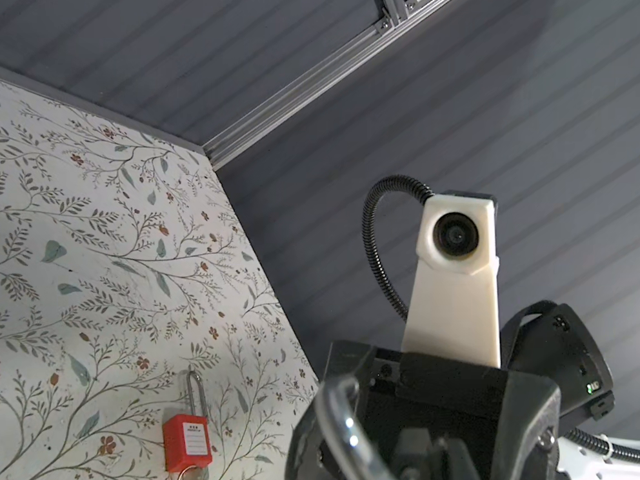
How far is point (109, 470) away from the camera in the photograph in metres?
0.417

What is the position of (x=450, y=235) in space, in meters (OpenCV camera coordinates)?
(0.063, -0.002, 0.200)

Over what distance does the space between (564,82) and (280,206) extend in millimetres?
588

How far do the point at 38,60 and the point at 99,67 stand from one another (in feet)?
0.222

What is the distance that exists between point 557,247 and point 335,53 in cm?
54.2

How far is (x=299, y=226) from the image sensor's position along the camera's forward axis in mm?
888

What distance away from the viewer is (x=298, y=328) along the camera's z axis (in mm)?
876

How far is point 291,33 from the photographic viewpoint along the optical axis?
29.37 inches

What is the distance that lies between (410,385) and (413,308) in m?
0.033

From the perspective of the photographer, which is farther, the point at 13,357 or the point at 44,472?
the point at 13,357

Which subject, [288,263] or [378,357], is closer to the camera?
[378,357]

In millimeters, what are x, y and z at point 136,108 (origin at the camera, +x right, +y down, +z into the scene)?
(-281, -198, 758)

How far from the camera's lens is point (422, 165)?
2.632ft

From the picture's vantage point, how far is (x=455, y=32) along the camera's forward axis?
78.6cm

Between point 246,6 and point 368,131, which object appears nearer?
point 246,6

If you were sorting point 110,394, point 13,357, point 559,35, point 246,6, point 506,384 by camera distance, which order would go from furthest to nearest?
point 559,35 > point 246,6 > point 110,394 > point 13,357 > point 506,384

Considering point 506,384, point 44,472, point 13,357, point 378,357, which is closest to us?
point 506,384

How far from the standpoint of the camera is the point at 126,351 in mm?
499

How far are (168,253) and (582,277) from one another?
2.156ft

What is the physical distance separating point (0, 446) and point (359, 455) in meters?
0.382

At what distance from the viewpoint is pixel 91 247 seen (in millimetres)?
533

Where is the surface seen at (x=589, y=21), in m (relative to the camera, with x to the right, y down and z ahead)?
(0.489, -0.373, 0.696)

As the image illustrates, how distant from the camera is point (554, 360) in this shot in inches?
9.58
